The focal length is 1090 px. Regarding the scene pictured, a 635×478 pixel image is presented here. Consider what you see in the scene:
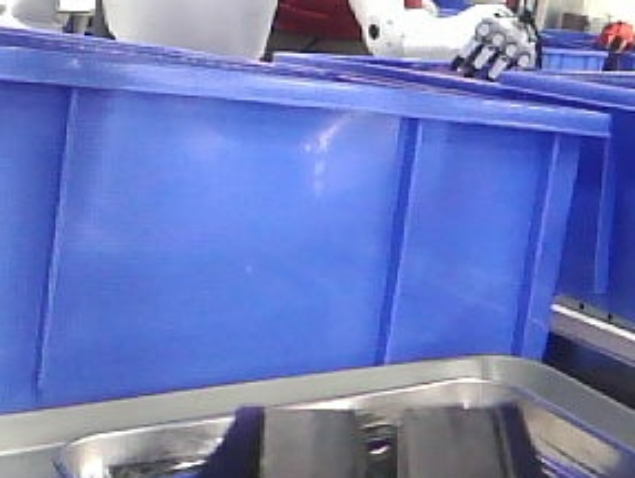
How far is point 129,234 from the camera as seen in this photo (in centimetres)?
54.3

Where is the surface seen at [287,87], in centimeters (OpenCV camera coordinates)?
(-1.6, -8.2, 58.9)

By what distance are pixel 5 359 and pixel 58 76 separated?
136 mm

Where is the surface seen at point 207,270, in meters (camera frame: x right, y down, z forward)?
(-0.056, 0.016, 0.567)

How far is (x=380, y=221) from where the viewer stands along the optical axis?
623mm

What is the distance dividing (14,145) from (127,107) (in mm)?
55

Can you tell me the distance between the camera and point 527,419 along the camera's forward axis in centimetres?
66.6

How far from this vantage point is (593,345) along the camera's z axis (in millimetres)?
767

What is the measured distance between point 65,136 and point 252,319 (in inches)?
5.75

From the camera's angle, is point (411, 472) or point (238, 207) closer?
point (411, 472)

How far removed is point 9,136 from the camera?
1.618 ft

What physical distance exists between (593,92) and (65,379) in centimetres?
46.6

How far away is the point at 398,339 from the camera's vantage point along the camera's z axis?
2.125ft

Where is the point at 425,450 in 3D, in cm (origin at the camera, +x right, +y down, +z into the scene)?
(1.0, 2.0, 10.5)

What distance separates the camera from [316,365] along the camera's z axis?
0.638m

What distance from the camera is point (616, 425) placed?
24.11 inches

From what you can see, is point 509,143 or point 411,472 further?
point 509,143

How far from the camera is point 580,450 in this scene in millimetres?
621

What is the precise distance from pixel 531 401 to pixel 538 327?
0.184 ft

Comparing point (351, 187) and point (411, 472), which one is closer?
point (411, 472)

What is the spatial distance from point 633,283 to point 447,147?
0.777 feet
